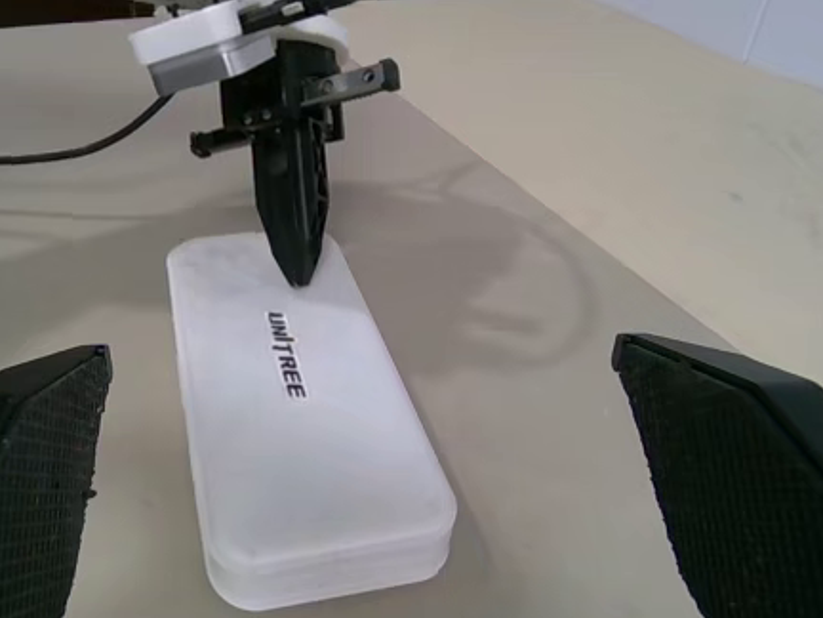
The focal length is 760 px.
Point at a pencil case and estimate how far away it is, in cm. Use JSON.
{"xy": [317, 430], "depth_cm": 26.1}
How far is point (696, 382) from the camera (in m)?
0.083
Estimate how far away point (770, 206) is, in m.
0.497
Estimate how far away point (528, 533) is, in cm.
25.7
